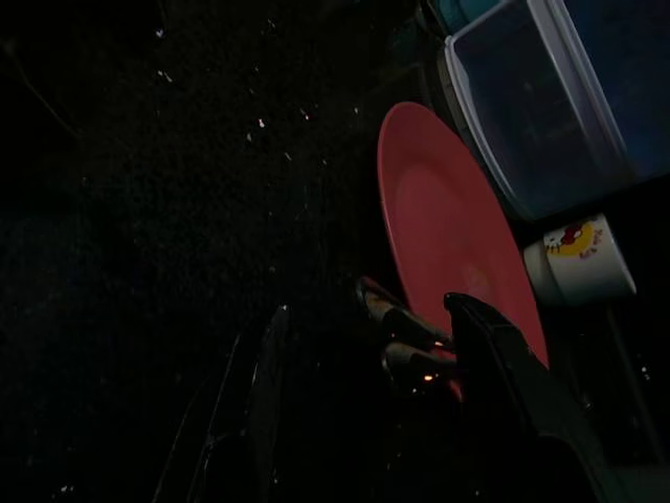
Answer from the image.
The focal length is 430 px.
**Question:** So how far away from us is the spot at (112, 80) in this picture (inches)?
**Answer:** ~5.0 in

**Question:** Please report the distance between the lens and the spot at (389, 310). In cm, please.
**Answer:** ~17.0 cm

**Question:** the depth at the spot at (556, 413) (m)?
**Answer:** ~0.067 m

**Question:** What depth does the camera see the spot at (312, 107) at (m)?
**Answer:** ~0.212 m

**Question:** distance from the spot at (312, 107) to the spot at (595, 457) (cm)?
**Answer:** ~18.7 cm

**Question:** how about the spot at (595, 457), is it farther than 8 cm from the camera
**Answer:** no

